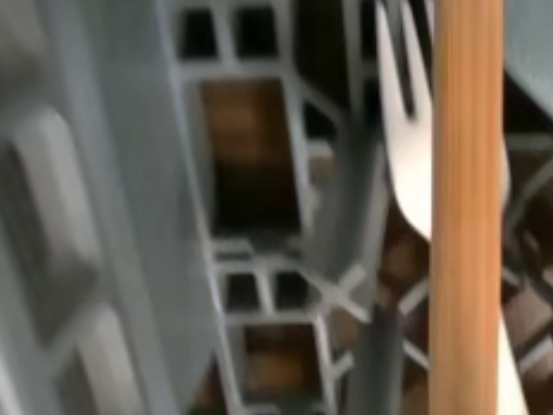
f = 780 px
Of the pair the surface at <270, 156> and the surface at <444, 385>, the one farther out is the surface at <270, 156>.
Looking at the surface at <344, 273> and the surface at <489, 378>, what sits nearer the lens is the surface at <489, 378>.
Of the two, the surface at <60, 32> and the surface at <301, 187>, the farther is the surface at <301, 187>.
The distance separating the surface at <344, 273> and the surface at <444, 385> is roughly 4.2 cm.
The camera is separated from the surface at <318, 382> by 23.3 cm.
